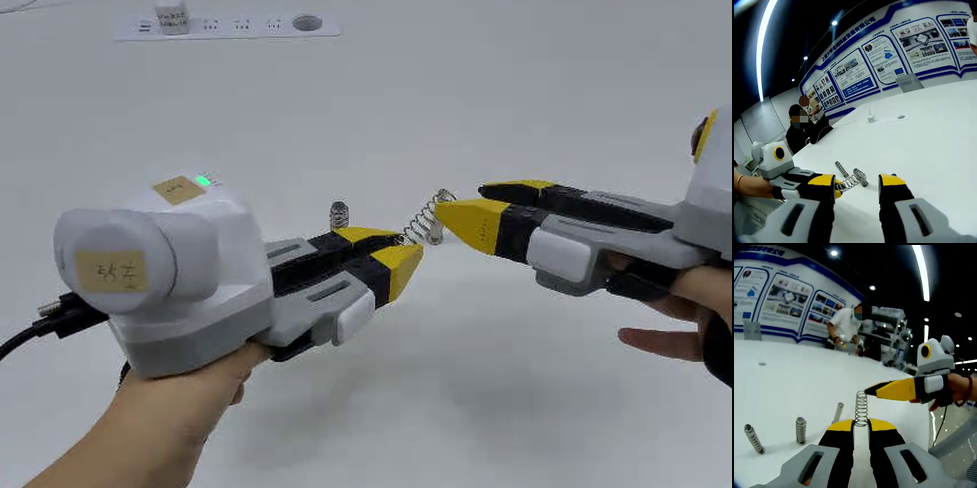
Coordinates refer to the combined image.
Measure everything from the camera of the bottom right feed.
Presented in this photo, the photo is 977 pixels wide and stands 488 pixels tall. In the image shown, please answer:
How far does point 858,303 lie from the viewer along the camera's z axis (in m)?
2.885

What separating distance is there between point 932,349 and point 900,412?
0.266 meters

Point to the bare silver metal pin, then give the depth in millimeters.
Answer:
[838, 412], 195 millimeters

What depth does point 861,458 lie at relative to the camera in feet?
0.444

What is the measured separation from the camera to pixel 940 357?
0.472ft

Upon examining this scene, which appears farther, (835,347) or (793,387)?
(835,347)

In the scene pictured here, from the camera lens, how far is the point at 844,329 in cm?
150.4

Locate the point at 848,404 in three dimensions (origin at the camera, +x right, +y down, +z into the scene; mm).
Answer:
(-21, 112, 307)

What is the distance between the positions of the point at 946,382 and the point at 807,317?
241.6 centimetres

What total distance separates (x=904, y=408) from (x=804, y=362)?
1.735 ft

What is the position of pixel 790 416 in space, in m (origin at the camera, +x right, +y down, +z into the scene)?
(-0.135, 0.104, 0.177)

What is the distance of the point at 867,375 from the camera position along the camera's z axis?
0.685 meters

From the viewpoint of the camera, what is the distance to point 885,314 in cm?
228.1

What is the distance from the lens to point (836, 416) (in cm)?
19.7

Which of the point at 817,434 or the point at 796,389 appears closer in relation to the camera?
the point at 817,434

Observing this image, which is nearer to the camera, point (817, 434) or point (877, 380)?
point (817, 434)

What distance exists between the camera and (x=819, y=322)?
2.236 meters

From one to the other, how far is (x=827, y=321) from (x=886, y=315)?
140.7cm
